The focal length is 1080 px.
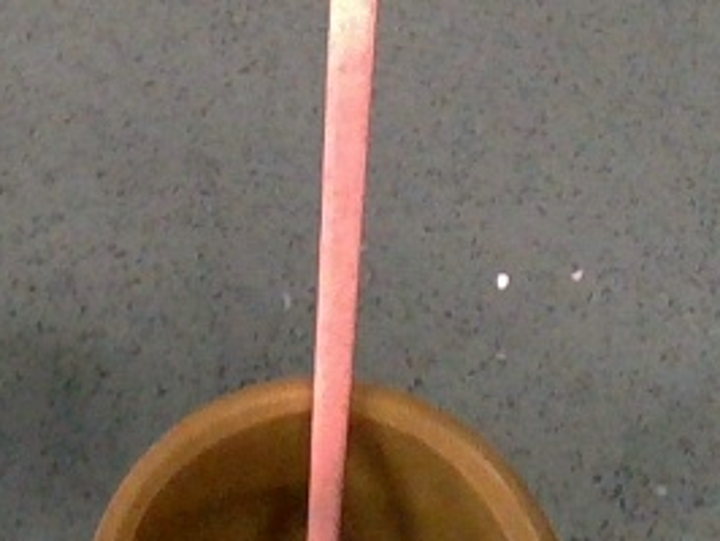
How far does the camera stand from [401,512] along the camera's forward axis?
219mm

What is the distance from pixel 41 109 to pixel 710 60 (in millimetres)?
258

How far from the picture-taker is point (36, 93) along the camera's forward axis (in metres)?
0.396

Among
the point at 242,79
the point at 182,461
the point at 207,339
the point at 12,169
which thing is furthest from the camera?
the point at 242,79

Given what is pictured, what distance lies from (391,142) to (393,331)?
79 millimetres

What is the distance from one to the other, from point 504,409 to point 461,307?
0.121 ft

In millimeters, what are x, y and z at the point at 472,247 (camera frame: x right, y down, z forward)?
(37, -9, 373)

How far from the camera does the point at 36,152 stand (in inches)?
14.96

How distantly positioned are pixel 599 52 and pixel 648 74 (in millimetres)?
20

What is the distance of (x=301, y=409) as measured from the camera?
0.198 meters

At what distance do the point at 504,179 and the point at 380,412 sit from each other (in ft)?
0.679

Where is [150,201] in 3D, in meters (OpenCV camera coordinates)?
(-0.073, -0.024, 0.371)

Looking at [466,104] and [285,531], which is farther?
[466,104]

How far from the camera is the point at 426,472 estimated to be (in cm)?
20.3

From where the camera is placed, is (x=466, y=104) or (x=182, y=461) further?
(x=466, y=104)

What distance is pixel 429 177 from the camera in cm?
38.8

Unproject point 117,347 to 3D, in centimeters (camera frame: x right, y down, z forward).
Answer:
(-7.7, 2.4, 33.9)

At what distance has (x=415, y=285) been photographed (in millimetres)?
362

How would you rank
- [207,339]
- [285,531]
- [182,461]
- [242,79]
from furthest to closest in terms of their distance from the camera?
[242,79] > [207,339] > [285,531] > [182,461]

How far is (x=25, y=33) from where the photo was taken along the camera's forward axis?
1.352 feet

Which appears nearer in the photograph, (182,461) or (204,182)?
(182,461)

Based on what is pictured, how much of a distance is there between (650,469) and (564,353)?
0.139 ft

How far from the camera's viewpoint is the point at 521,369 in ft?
1.145
